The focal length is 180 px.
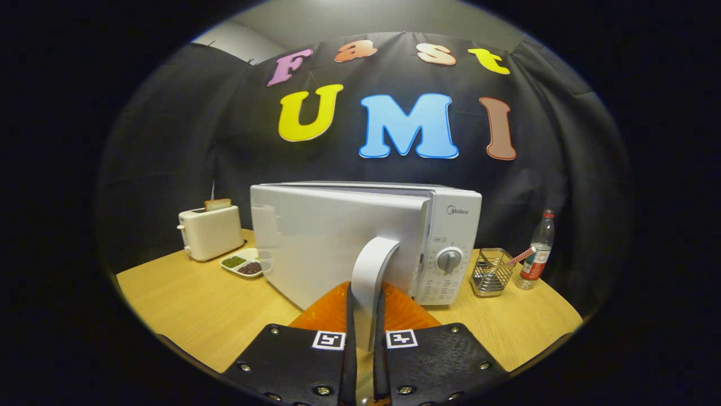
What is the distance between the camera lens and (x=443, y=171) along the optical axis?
565 millimetres

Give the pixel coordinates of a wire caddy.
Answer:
[490,273]

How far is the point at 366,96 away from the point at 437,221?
0.624m

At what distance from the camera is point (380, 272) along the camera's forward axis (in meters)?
0.114

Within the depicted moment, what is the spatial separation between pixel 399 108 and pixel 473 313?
716 millimetres

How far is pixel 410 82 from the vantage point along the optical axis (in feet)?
1.750

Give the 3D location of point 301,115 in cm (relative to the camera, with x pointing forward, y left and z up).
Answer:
(64.2, 26.9, 45.4)

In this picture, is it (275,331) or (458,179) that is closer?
(275,331)

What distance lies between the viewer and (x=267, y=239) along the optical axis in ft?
0.871

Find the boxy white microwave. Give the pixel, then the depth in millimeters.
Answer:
(450,225), 245 millimeters

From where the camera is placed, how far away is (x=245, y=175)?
72.9 centimetres

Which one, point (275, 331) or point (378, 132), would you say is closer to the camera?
point (275, 331)

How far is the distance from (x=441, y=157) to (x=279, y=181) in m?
0.632

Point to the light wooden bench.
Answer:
(186, 299)

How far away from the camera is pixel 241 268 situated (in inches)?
14.50

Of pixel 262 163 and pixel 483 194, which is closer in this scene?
pixel 483 194

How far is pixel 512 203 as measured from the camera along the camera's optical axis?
0.534 m

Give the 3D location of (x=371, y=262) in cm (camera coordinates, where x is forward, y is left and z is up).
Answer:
(11.8, -0.4, -4.0)

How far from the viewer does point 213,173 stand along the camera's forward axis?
2.434ft

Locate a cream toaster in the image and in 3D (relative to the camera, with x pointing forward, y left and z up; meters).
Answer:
(210, 231), at (0.396, 0.454, -0.071)

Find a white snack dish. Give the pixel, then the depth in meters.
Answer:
[243,264], 0.392 meters

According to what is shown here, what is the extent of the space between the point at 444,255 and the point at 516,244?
0.592 m

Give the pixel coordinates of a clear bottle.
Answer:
(541, 252)
